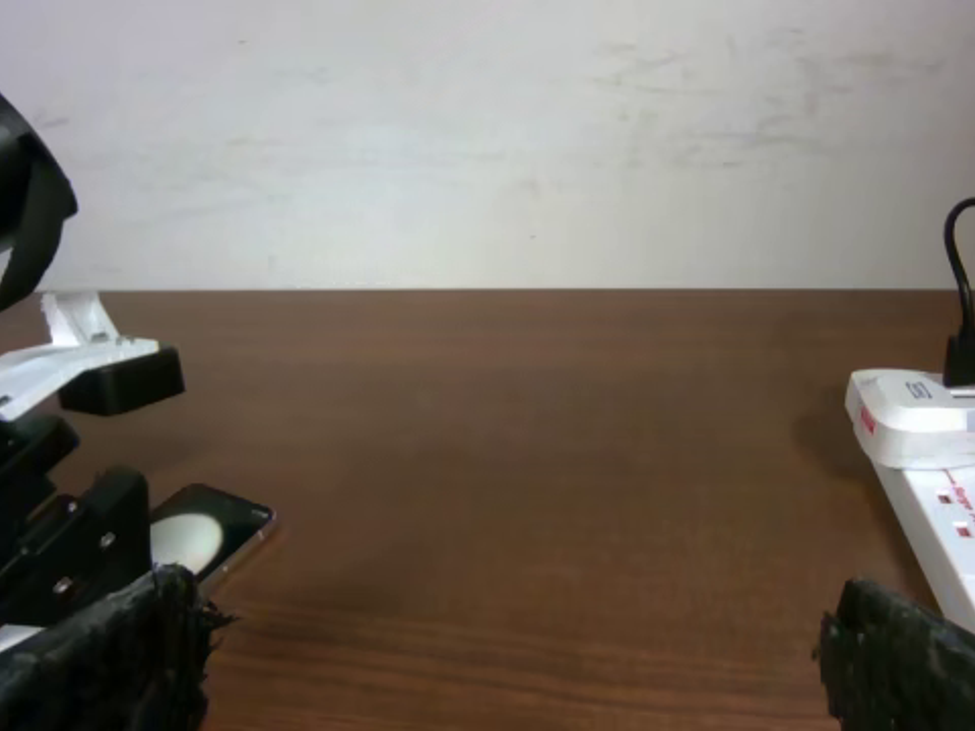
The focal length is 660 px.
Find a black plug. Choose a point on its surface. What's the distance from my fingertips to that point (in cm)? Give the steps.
Where the fingertips would meet: at (520, 605), depth: about 9.5 cm
Black plug: at (963, 358), depth: about 33.2 cm
Ahead = object depth - fingertip depth = 33.2 - 9.5 = 23.7 cm
Right of the fingertips: about 22.4 cm
Down from the fingertips: about -3.7 cm
Total distance = sqrt(ahead^2 + right^2 + down^2) = sqrt(23.7^2 + 22.4^2 + (-3.7)^2) = 32.8 cm
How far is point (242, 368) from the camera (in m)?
0.532
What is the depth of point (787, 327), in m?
0.535
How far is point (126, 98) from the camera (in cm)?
60.0
